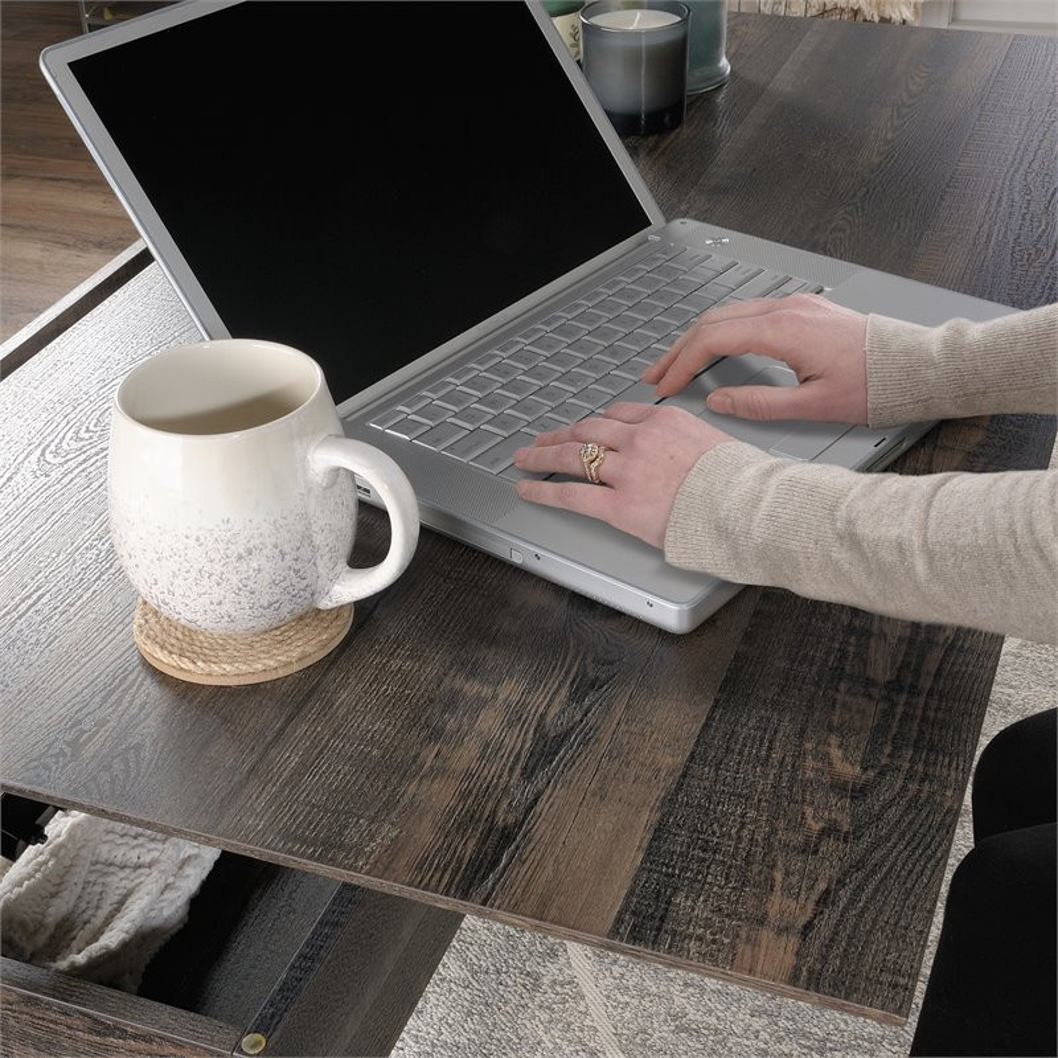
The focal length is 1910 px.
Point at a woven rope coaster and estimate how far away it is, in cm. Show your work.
Position in the image: (238, 650)
Endpoints: (140, 650), (344, 636)
Span in pixels = sqrt((344 - 140)^2 + (650 - 636)^2) = 204 px
Physical span ≈ 9.4 cm
Depth = focal length * physical span / span in pixels = 1910 * 9.4 / 204 = 88.0 cm
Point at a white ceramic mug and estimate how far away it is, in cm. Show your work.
Position in the image: (244, 488)
Endpoints: (130, 374), (363, 597)
Span in pixels = sqrt((363 - 130)^2 + (597 - 374)^2) = 323 px
Physical span ≈ 14.3 cm
Depth = focal length * physical span / span in pixels = 1910 * 14.3 / 323 = 84.6 cm
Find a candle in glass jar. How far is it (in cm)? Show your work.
Position in the image: (635, 19)
Endpoints: (591, 20), (679, 19)
Span in pixels = sqrt((679 - 591)^2 + (20 - 19)^2) = 88 px
Physical span ≈ 6.2 cm
Depth = focal length * physical span / span in pixels = 1910 * 6.2 / 88 = 134.6 cm
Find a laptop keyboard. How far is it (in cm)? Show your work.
Position in the image: (577, 357)
Endpoints: (398, 437), (795, 278)
Span in pixels = sqrt((795 - 398)^2 + (437 - 278)^2) = 428 px
Physical span ≈ 23.6 cm
Depth = focal length * physical span / span in pixels = 1910 * 23.6 / 428 = 105.3 cm
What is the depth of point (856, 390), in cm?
98.7
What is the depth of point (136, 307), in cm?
116.4
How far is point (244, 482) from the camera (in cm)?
82.5
